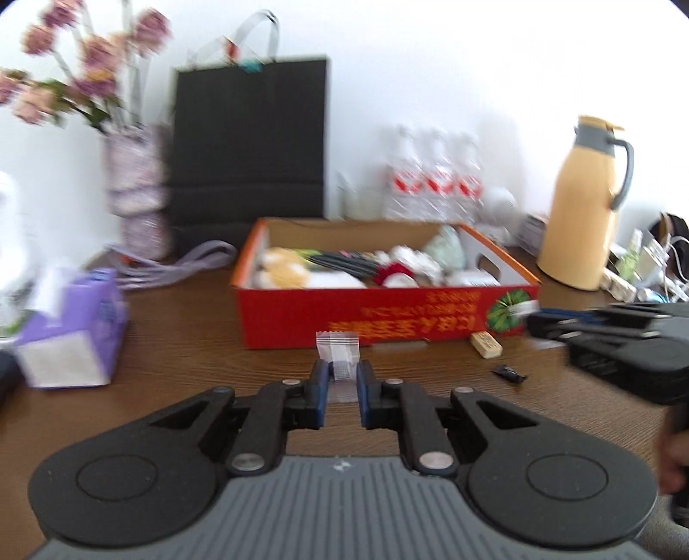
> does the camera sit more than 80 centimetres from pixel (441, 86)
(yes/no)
No
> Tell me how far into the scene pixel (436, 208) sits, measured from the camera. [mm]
568 millimetres or so.
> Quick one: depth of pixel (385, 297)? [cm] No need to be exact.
It's about 30 centimetres away.
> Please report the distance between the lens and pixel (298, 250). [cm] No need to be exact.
Estimated at 50 centimetres.
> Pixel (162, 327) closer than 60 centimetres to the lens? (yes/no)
Yes
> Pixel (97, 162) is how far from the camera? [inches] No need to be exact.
I'd estimate 19 inches.
